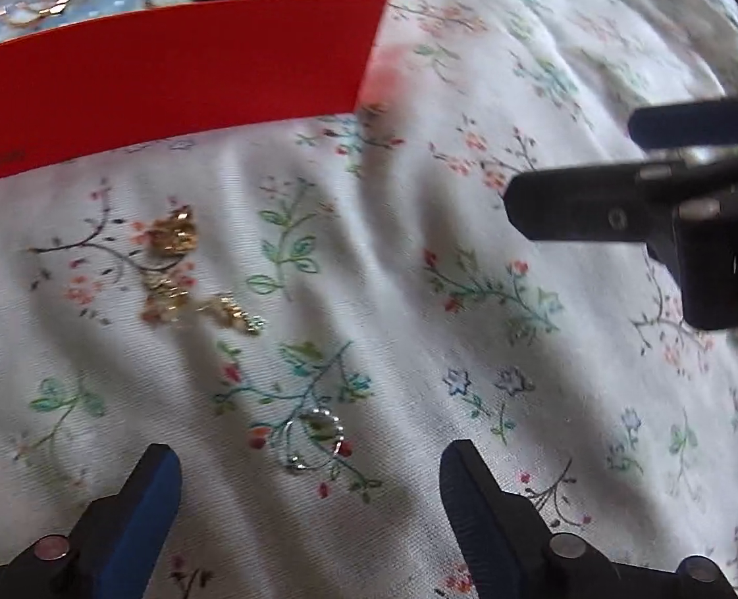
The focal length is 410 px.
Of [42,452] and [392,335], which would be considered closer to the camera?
[42,452]

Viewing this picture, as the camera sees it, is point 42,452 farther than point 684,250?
Yes

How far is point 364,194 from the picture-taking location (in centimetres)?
17.1

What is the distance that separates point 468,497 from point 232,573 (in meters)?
0.066

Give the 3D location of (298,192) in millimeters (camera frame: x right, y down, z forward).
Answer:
(-24, -38, 164)

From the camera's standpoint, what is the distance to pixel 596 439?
0.483 ft

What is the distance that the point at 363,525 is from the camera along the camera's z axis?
0.397 feet

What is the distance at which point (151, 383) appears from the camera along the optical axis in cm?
12.6

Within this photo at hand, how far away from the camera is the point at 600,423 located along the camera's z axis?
0.491ft

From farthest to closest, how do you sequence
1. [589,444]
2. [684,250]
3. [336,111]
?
[336,111], [589,444], [684,250]

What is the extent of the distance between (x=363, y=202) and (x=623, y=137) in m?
0.170

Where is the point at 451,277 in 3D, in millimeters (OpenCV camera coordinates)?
(29, -8, 165)

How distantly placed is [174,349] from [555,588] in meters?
0.115

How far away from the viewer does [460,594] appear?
0.384ft

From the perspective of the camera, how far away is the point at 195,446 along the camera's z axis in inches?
4.80

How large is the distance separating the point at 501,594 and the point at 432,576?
0.179 ft

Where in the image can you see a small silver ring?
(313, 439)

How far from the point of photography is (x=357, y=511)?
0.123m

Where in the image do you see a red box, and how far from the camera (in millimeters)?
[130, 85], 134 millimeters
